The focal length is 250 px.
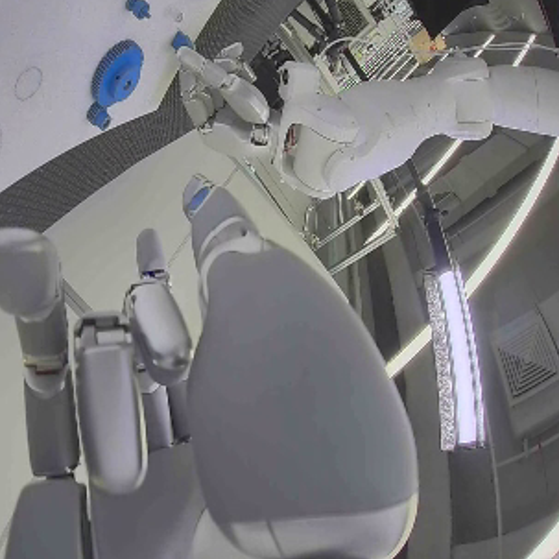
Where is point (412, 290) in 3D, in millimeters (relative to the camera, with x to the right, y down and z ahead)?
(1507, 86, 2693)

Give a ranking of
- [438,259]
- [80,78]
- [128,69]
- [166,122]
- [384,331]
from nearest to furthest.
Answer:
1. [80,78]
2. [128,69]
3. [166,122]
4. [438,259]
5. [384,331]

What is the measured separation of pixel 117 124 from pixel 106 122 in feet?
0.29

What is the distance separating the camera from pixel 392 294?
112.12 inches

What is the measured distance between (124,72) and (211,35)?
213 mm

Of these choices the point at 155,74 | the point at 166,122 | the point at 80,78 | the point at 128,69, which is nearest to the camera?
the point at 80,78

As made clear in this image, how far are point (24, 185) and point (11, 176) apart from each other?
4.5cm

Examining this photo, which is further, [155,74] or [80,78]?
[155,74]

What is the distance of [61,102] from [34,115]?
0.03 metres

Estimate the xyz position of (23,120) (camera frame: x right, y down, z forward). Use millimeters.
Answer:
(-189, -107, 110)

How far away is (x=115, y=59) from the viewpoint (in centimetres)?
16.1

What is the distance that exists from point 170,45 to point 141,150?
0.826 feet

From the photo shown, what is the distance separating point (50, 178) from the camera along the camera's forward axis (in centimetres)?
20.9

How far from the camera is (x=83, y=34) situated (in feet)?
0.38

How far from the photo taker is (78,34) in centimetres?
11.1

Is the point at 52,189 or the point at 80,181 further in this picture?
the point at 80,181

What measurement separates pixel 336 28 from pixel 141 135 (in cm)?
66.3

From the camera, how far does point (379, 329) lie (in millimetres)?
2762

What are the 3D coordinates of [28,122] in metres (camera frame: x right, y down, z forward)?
(-0.192, -0.109, 0.117)

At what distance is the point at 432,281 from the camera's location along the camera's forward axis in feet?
2.18

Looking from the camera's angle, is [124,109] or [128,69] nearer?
[128,69]

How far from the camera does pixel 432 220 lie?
2.321ft

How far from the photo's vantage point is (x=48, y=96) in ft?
0.40
